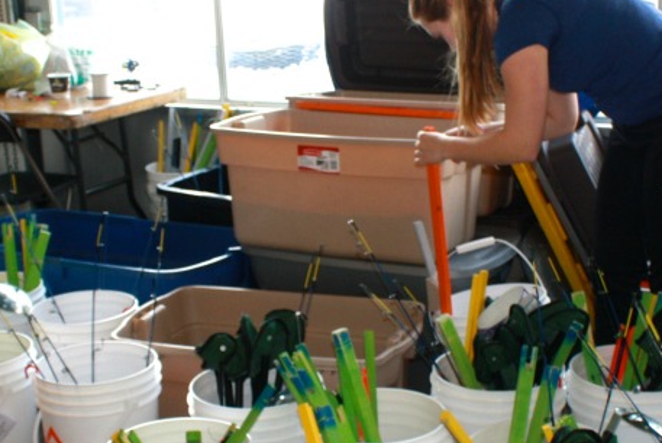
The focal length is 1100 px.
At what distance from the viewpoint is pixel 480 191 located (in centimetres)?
282

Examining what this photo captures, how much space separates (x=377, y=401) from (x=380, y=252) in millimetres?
907

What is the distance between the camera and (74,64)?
436cm

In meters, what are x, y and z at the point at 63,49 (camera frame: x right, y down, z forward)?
(-1.07, -0.69, 4.35)

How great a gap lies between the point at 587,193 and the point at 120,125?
2.32m

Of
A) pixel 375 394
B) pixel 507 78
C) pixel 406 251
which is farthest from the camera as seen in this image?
pixel 406 251

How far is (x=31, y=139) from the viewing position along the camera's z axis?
439 centimetres

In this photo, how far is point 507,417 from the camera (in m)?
1.67

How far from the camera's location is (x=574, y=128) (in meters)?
2.39

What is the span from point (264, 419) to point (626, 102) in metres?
1.02

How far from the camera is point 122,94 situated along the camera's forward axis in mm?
4004

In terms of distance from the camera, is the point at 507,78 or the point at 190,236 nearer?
the point at 507,78

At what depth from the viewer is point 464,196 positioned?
2655 mm

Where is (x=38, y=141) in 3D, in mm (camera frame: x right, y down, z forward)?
(-1180, -326, 4380)

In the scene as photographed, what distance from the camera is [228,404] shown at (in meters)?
1.74

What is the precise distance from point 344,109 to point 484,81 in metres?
0.79

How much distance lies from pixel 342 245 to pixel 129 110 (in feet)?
4.86

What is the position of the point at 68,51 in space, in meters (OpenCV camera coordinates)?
(-1.05, -0.68, 4.35)

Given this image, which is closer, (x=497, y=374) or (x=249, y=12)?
(x=497, y=374)

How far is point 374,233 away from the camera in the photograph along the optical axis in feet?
8.47

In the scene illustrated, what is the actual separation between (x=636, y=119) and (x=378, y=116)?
888 millimetres

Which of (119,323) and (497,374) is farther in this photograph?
(119,323)

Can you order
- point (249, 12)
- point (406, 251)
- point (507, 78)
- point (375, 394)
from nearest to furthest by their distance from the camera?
1. point (375, 394)
2. point (507, 78)
3. point (406, 251)
4. point (249, 12)
